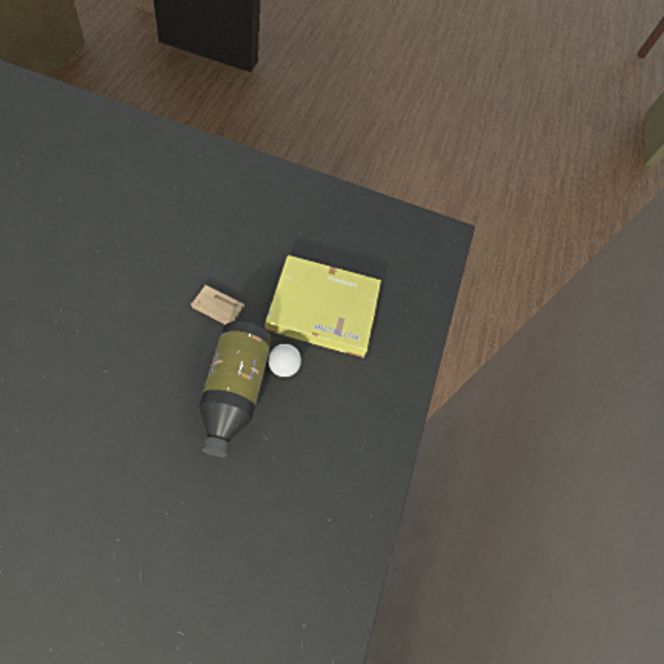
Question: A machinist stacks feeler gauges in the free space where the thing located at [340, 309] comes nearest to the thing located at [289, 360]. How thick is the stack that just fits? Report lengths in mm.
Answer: 25

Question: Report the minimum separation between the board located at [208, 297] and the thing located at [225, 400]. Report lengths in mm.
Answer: 22

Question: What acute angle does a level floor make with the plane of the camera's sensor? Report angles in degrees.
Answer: 30

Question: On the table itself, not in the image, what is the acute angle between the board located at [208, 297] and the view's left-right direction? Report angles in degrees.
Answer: 25

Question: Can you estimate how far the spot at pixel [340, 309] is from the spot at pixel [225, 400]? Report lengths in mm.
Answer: 219

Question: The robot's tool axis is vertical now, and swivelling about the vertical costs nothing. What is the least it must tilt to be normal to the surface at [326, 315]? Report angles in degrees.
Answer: 0

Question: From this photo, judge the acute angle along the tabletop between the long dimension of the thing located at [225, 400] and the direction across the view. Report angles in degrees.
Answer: 81

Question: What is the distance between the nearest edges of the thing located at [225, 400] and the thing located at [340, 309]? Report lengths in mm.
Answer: 28

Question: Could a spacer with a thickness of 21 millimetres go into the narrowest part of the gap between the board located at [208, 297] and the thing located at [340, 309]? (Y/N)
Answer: Y

